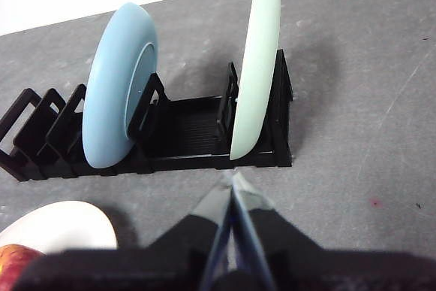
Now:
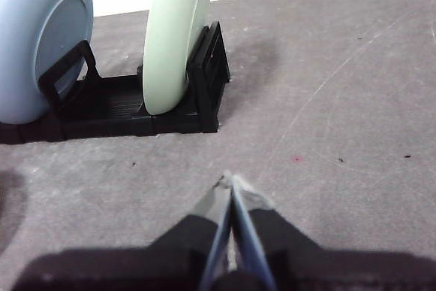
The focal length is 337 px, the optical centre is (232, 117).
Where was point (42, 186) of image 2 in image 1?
[147, 225]
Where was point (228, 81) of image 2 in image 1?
[292, 100]
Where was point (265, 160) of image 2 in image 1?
[344, 203]
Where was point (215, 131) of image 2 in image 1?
[290, 165]
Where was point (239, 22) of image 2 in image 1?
[289, 12]
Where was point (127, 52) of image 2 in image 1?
[183, 57]
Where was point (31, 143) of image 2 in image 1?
[123, 174]
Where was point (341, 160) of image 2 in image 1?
[418, 206]
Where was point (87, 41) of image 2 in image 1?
[155, 73]
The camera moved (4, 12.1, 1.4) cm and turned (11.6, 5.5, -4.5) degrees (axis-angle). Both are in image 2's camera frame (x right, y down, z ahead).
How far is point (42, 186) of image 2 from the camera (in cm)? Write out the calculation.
Same point in image 1: (147, 225)
Lens distortion: small
With the camera's turn undone = (147, 225) rotated by (-11.6, -5.5, 4.5) degrees = (90, 302)
Parallax in y = 302 - 186 = 116 px
Pixels from centre = 302 - 117 = 185 px
Depth = (focal length · move down - pixels from centre · move ahead) / parallax = (337 · 12.1 - 185 · 1.4) / 116 = (4077.7 - 259) / 116 = 3818.7 / 116 = 32.9 cm
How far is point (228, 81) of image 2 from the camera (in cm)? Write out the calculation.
Same point in image 1: (292, 100)
Lens distortion: small
With the camera's turn undone = (292, 100) rotated by (-11.6, -5.5, 4.5) degrees = (258, 172)
Parallax in y = 172 - 81 = 91 px
Pixels from centre = 172 - 117 = 55 px
Depth = (focal length · move down - pixels from centre · move ahead) / parallax = (337 · 12.1 - 55 · 1.4) / 91 = (4077.7 - 77) / 91 = 4000.7 / 91 = 44.0 cm
